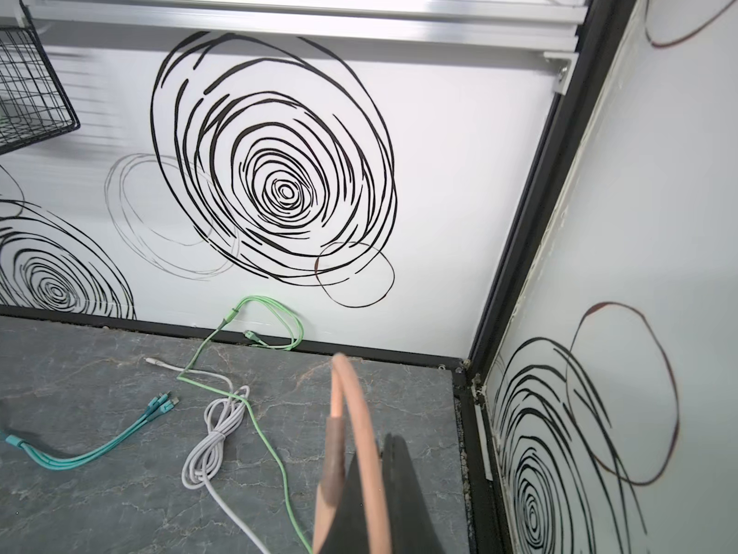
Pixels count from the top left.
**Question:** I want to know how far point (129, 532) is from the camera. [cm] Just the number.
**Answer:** 33.0

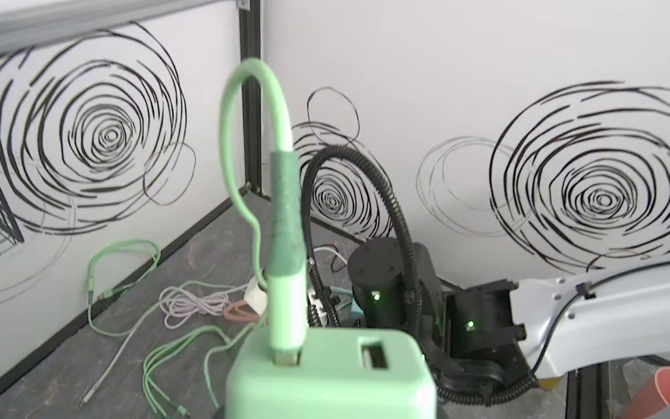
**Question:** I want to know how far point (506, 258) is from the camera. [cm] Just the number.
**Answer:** 73.6

